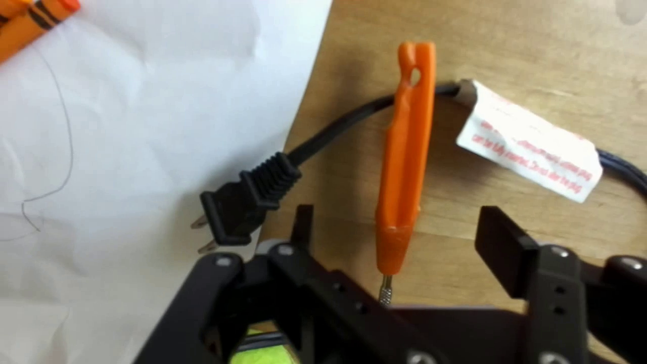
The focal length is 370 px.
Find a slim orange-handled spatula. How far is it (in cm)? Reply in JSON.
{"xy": [405, 162], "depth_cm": 14.6}
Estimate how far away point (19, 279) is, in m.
0.18
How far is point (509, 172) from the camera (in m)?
0.18
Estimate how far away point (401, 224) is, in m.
0.16
